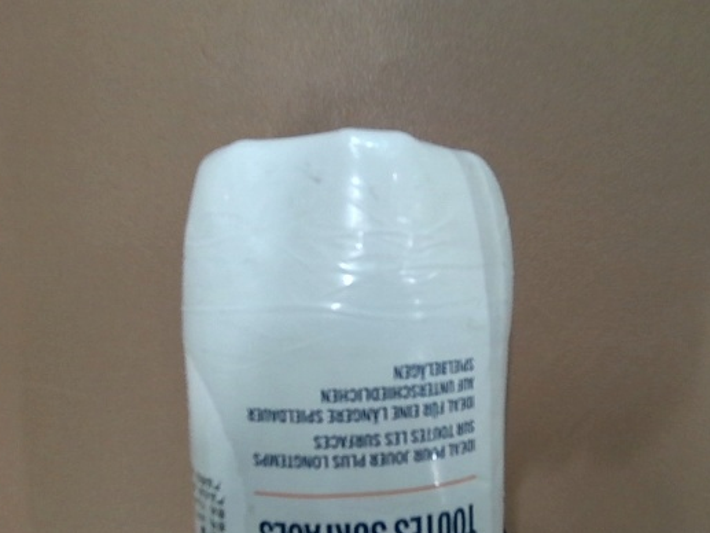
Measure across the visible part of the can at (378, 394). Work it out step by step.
Real span ≈ 6.1 cm
Opposite edges: (188, 394), (504, 394)
Apparent span = 504 - 188 = 316 px
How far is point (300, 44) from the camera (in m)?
0.16
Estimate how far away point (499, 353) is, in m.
0.11
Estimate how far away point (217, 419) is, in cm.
9.5
